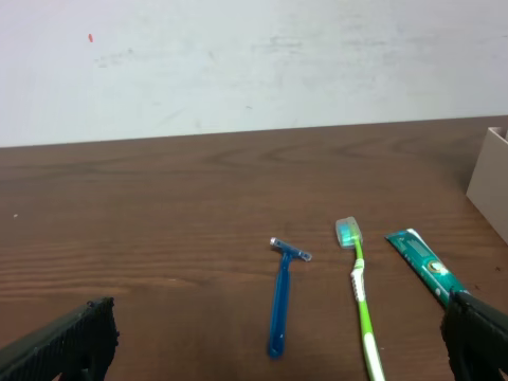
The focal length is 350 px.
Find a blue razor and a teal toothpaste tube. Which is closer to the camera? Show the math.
Blue razor: at (292, 253), depth ~ 34.9 cm
Teal toothpaste tube: at (440, 280), depth ~ 29.7 cm
Comparison: 29.7 < 34.9
Closer to the camera: teal toothpaste tube
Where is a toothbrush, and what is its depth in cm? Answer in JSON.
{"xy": [348, 233], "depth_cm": 35.9}
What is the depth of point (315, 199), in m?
0.435
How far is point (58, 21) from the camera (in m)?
0.491
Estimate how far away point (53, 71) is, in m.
0.528
